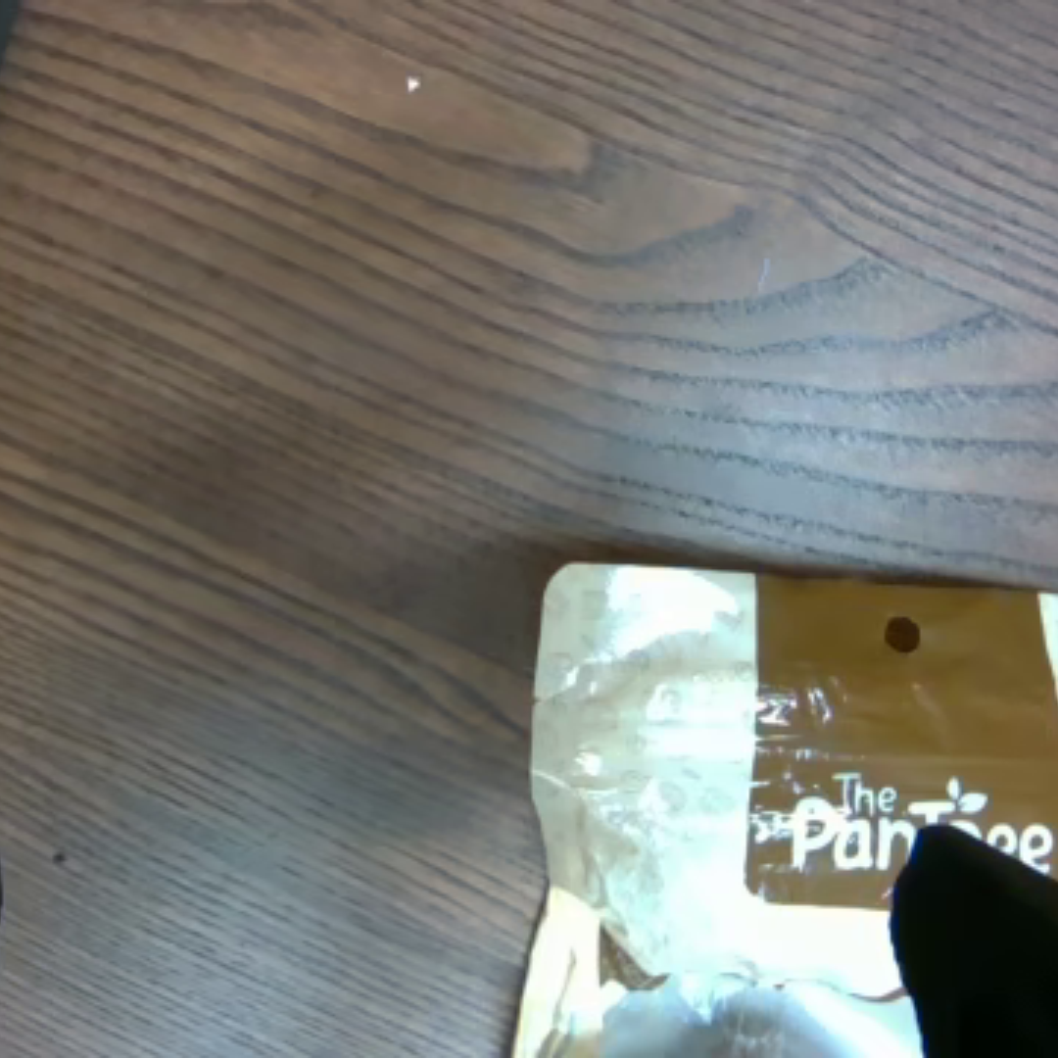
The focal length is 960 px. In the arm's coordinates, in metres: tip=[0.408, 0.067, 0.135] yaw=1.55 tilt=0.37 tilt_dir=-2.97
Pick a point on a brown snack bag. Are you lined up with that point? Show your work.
Brown snack bag: at (786, 718)
Going straight down, the gripper lands at: (470, 614)
Offset right in the image ≈ 0.064 m
Offset up in the image ≈ -0.011 m
Image right, in the arm's axes = (cos(yaw), sin(yaw)) = (cos(1.55), sin(1.55)) = (0.021, 1.000)
Image up, in the arm's axes = (-sin(yaw), cos(yaw)) = (-1.000, 0.021)
Move = offset right × image right + offset up × image up = 0.064 × (0.021, 1.000) + (-0.011) × (-1.000, 0.021) = (0.012, 0.064) m
Goal = tip + move = (0.408, 0.067) + (0.012, 0.064) = (0.420, 0.131) m
Distance to move = √(0.012² + 0.064²) = 0.065 m
Lined up (within 0.02 m)? 0.065 ≥ 0.02, so no
